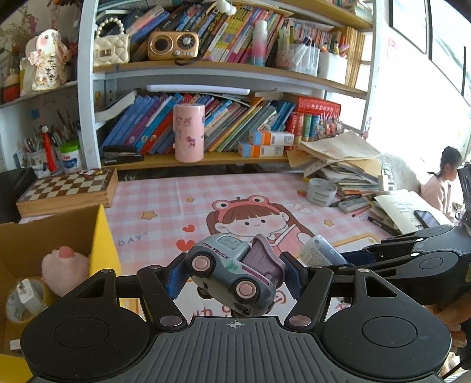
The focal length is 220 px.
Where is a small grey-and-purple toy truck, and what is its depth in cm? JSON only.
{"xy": [230, 275], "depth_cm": 10.9}
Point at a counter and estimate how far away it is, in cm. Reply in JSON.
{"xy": [164, 194], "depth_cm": 51.9}
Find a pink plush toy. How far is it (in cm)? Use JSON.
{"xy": [63, 269], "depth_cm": 19.5}
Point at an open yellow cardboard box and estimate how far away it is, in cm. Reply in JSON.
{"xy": [102, 235], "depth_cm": 22.5}
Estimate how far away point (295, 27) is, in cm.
54.4
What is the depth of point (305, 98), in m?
0.709
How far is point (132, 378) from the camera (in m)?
0.035
